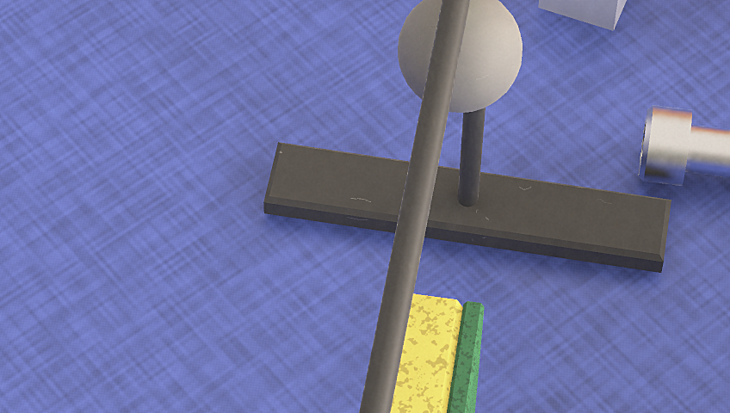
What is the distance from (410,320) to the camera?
0.694m

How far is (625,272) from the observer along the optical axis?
3.174 feet

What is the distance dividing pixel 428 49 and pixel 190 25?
29.1 cm

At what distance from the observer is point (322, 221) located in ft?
3.206

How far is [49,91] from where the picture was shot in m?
1.015

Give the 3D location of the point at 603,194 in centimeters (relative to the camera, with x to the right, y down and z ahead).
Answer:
(9.5, -0.5, 97.4)

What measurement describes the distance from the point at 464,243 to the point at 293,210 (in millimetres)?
69

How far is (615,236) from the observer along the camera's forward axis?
963mm

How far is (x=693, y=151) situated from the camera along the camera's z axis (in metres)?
0.973

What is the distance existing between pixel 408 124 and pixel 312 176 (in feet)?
0.176

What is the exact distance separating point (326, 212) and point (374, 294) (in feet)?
0.127

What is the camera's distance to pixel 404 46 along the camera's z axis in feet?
2.523

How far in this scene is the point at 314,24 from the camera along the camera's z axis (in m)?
1.036

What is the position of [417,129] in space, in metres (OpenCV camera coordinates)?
(0.015, -0.022, 0.702)

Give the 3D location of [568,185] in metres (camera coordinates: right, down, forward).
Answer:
(0.081, -0.008, 0.977)

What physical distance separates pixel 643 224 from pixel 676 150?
0.106 ft

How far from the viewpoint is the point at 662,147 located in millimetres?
968

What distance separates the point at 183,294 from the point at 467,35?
0.243 meters
